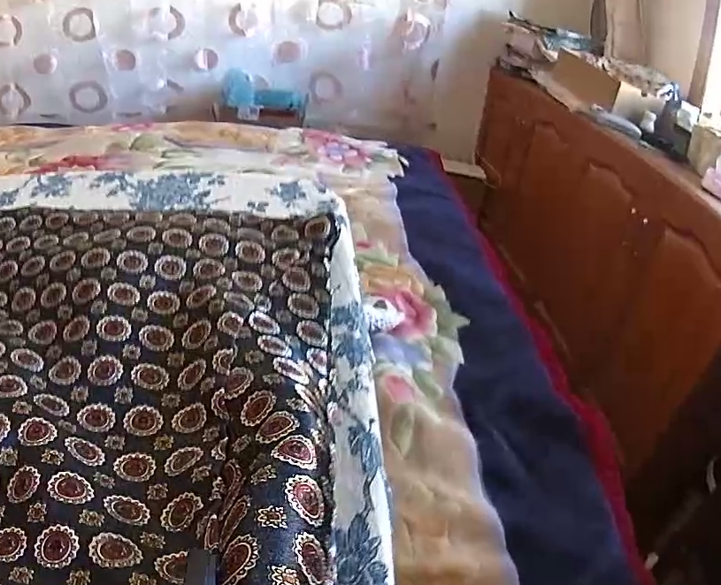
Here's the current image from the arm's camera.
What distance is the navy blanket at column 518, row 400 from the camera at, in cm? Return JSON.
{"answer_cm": 69.8}
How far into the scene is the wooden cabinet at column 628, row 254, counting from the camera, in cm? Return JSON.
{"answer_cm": 132.3}
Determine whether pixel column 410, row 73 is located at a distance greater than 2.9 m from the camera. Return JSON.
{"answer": false}
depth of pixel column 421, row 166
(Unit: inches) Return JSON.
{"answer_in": 59.3}
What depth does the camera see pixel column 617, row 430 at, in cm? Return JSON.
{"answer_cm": 128.1}
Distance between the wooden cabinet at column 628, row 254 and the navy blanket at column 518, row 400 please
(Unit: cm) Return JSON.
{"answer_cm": 83.9}
